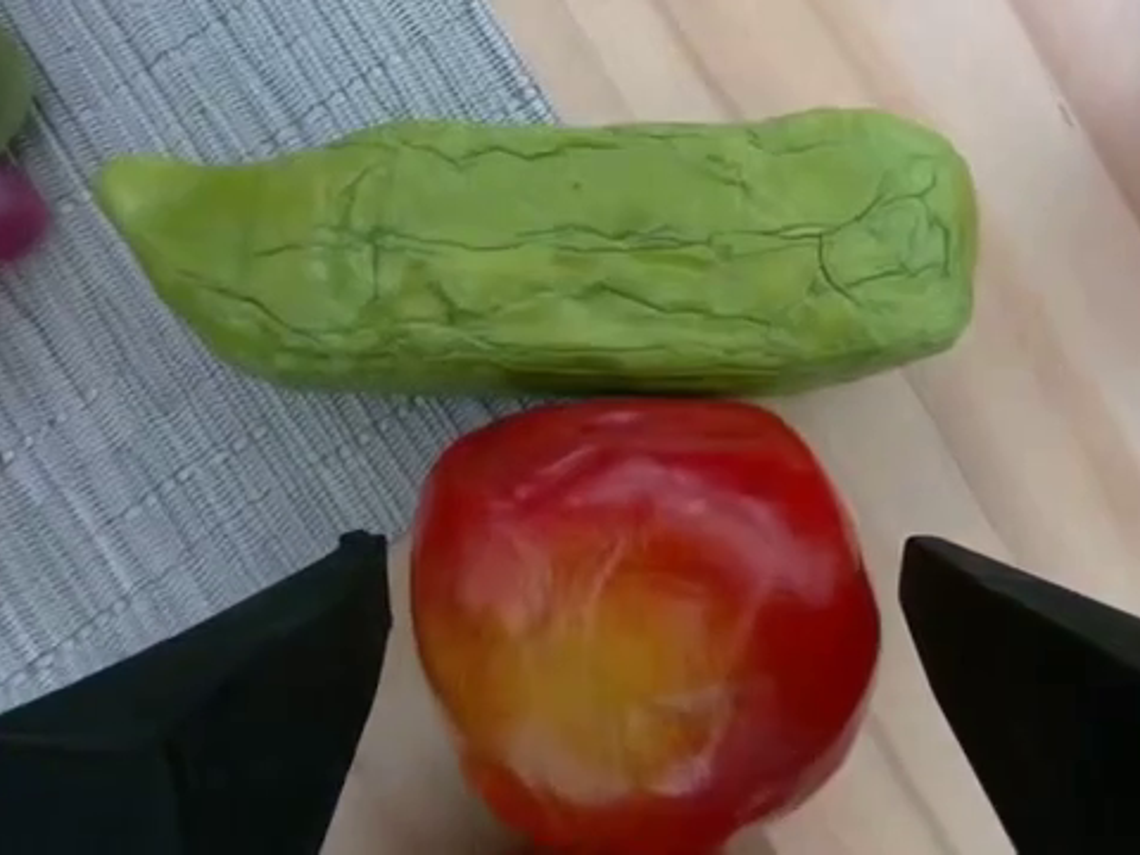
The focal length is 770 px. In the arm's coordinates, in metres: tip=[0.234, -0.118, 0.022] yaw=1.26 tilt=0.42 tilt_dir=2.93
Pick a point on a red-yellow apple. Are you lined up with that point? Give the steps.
Red-yellow apple: pixel (640, 621)
Going straight down, the gripper lands at: (661, 564)
Offset right in the image ≈ -0.003 m
Offset up in the image ≈ -0.003 m
Image right, in the arm's axes = (cos(yaw), sin(yaw)) = (cos(1.26), sin(1.26)) = (0.306, 0.952)
Image up, in the arm's axes = (-sin(yaw), cos(yaw)) = (-0.952, 0.306)
Move = offset right × image right + offset up × image up = -0.003 × (0.306, 0.952) + (-0.003) × (-0.952, 0.306) = (0.002, -0.004) m
Goal = tip + move = (0.234, -0.118) + (0.002, -0.004) = (0.236, -0.122) m
Distance to move = √(0.002² + (-0.004)²) = 0.004 m
Lined up (within 0.02 m)? 0.004 < 0.02, so yes
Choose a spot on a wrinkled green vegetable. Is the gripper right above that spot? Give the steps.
Wrinkled green vegetable: pixel (542, 250)
Going straight down, the gripper lands at: (661, 564)
Offset right in the image ≈ -0.016 m
Offset up in the image ≈ 0.043 m
Image right, in the arm's axes = (cos(yaw), sin(yaw)) = (cos(1.26), sin(1.26)) = (0.306, 0.952)
Image up, in the arm's axes = (-sin(yaw), cos(yaw)) = (-0.952, 0.306)
Move = offset right × image right + offset up × image up = -0.016 × (0.306, 0.952) + 0.043 × (-0.952, 0.306) = (-0.046, -0.002) m
Goal = tip + move = (0.234, -0.118) + (-0.046, -0.002) = (0.188, -0.120) m
Distance to move = √((-0.046)² + (-0.002)²) = 0.046 m
Lined up (within 0.02 m)? 0.046 ≥ 0.02, so no
